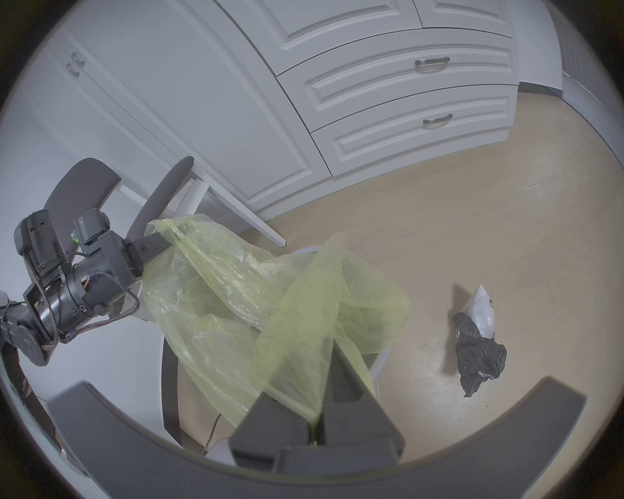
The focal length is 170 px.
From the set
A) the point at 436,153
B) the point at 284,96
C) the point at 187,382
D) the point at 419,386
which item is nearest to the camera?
the point at 419,386

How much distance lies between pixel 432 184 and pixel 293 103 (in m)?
0.49

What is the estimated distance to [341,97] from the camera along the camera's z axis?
1.127 feet

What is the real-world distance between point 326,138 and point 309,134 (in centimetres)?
5.4

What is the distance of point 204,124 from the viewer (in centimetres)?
36.2

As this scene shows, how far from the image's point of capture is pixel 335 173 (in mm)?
563

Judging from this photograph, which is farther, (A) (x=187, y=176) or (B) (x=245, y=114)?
(B) (x=245, y=114)

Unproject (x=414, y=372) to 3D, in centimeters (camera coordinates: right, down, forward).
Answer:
(23.2, 27.5, 29.0)

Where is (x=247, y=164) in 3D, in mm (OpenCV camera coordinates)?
(-215, -285, 505)

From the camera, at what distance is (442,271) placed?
357 mm

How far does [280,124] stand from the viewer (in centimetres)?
40.3

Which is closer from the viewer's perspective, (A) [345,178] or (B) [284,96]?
(B) [284,96]

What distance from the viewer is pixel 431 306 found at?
338 mm

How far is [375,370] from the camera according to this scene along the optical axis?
0.503ft

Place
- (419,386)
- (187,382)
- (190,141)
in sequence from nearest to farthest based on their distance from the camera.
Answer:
(419,386)
(190,141)
(187,382)

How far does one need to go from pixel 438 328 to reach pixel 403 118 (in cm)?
57.6

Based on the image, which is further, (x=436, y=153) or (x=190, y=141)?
(x=436, y=153)

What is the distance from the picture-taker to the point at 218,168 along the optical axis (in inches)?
19.65

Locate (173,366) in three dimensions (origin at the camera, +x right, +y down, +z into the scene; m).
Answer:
(-0.743, 0.628, 0.624)

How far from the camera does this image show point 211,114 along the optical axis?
0.34m

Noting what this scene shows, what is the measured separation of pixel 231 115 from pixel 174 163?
279 mm

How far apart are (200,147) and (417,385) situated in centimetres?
87.0

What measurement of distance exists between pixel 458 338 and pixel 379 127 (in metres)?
0.58
